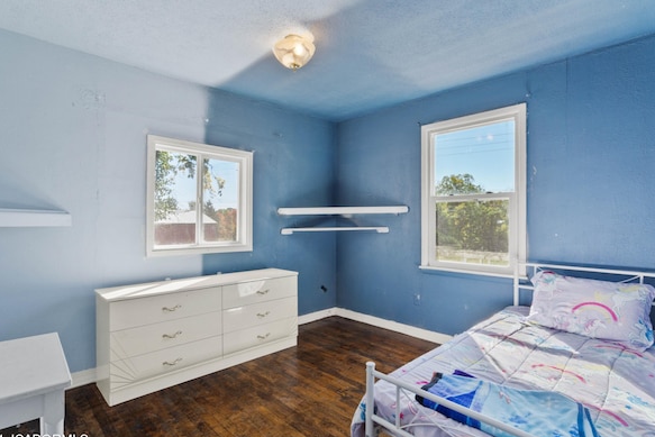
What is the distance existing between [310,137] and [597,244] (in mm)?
3053

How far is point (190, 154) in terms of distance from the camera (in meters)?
3.21

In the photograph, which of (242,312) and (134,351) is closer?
(134,351)

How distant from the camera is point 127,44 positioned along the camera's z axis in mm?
2434

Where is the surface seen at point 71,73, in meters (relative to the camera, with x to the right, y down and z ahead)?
(-1.93, -1.09, 2.50)

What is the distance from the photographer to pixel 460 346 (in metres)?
2.04

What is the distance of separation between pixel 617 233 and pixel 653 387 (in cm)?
130

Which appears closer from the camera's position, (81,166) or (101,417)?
(101,417)

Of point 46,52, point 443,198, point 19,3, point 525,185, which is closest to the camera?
point 19,3

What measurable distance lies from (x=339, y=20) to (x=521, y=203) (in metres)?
2.11

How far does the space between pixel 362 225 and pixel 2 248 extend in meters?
3.27

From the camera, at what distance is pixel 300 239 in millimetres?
4090

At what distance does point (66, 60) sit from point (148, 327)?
2.08 meters

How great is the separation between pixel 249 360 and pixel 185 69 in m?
2.61

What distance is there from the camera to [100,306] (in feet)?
7.99

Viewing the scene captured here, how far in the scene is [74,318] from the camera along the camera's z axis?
8.16 feet

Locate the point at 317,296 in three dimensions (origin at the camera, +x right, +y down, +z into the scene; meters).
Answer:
(-0.13, 0.99, 4.24)

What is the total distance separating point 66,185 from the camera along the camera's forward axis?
2466 mm

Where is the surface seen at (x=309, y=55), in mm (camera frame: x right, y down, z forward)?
(-130, -1159, 2391)

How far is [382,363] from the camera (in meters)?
2.93

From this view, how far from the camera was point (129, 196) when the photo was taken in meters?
2.77

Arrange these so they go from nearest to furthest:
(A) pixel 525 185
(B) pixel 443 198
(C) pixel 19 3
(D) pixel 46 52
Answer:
(C) pixel 19 3
(D) pixel 46 52
(A) pixel 525 185
(B) pixel 443 198

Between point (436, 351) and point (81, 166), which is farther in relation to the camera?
point (81, 166)
